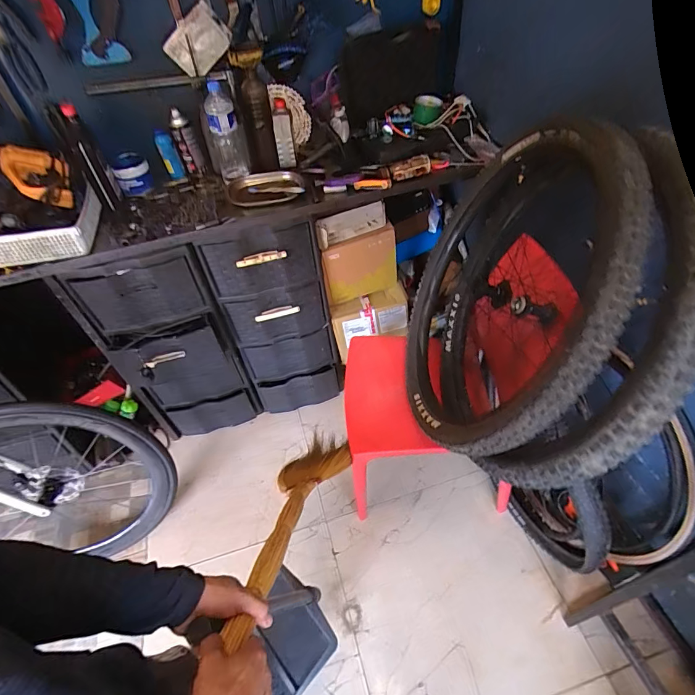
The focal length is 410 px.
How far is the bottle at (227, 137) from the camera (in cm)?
110.7
